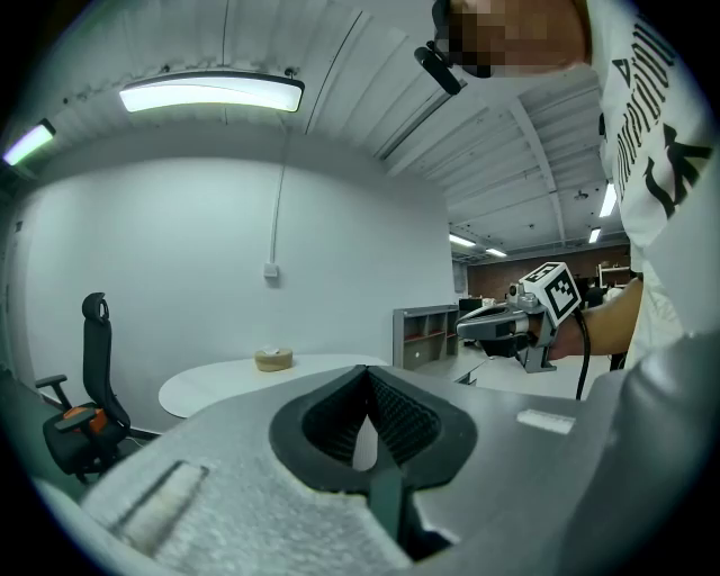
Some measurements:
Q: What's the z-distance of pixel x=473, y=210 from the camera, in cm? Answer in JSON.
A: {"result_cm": 251.0}
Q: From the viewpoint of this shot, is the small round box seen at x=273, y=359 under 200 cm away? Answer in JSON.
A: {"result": true}
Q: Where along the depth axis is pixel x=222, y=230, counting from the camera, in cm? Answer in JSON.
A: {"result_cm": 91.9}
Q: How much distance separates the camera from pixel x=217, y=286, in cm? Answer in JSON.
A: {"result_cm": 90.5}
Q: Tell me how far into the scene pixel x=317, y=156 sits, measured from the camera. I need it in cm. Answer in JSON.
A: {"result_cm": 123.1}
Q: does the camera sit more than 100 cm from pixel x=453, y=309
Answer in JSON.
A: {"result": true}
